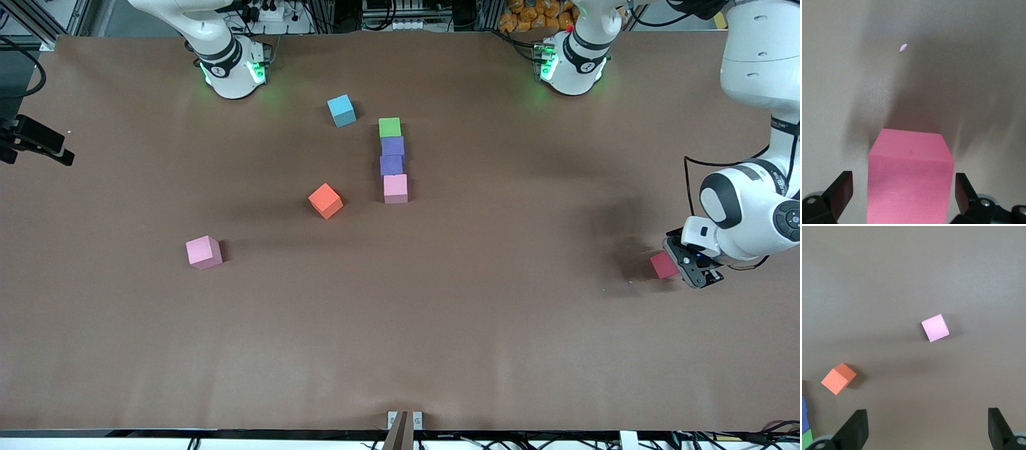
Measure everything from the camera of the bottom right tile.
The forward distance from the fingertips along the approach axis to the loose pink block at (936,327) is 0.422 m.
